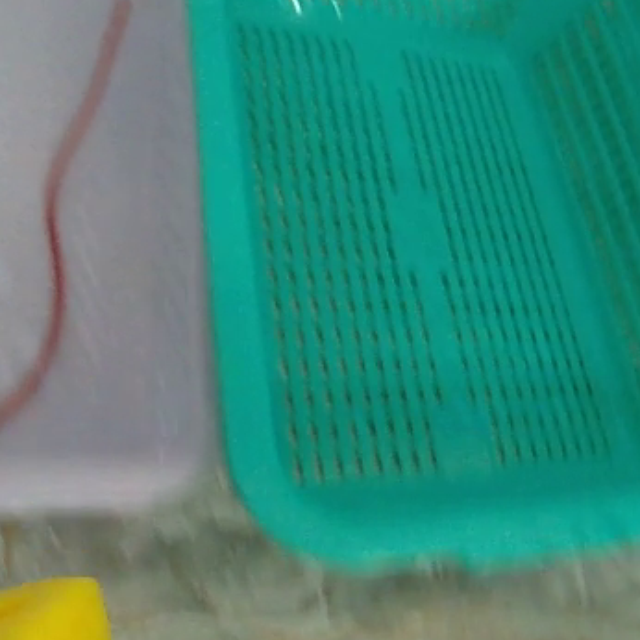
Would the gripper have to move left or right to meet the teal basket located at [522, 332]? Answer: right
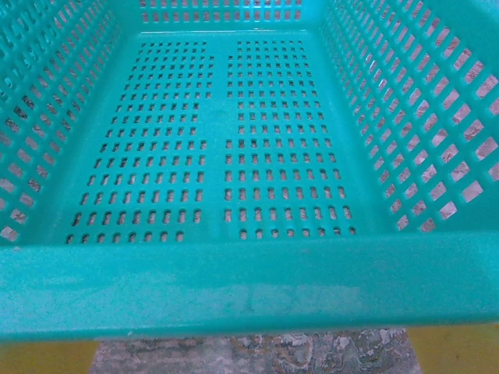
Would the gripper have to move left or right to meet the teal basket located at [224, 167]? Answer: left
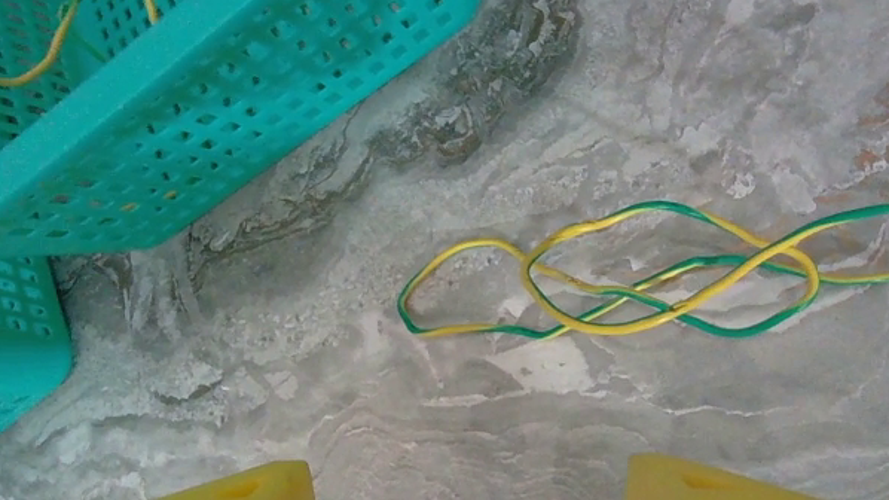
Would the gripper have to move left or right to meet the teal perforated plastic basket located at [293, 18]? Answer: left
